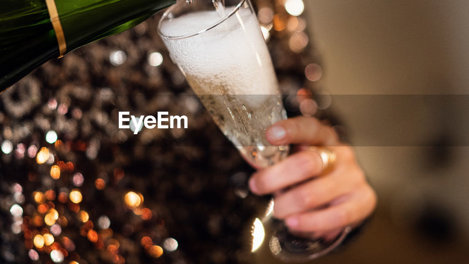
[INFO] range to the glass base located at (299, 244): 19.7 inches
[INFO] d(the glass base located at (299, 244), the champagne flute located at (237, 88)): 5.6 inches
